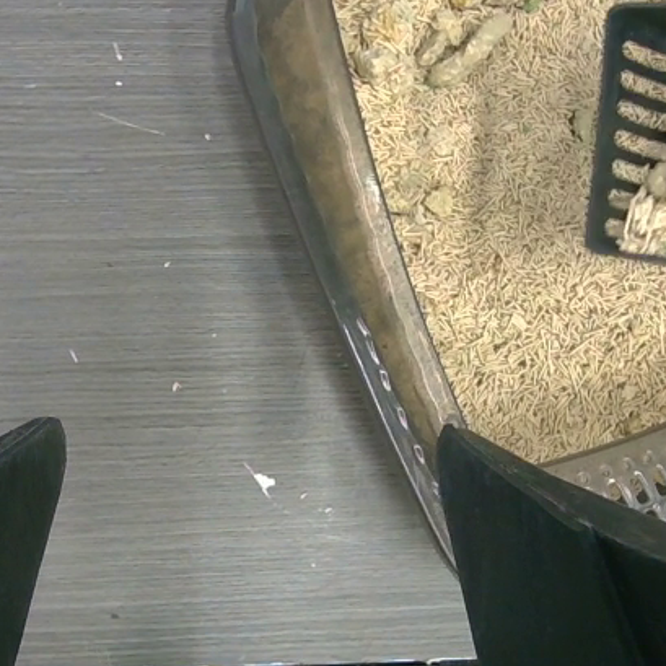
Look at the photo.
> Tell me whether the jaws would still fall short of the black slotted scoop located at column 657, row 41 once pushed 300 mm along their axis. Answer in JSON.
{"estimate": false}
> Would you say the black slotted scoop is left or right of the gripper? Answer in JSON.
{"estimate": "right"}
